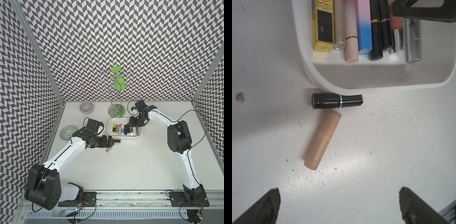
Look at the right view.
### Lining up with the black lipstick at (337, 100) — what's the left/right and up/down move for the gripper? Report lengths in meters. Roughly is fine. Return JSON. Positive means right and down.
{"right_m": 0.01, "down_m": -0.03}

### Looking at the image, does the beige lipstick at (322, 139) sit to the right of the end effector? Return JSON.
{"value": false}

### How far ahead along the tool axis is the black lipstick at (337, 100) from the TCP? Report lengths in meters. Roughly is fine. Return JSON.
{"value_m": 0.11}

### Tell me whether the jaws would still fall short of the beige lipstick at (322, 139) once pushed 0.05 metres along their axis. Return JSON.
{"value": true}

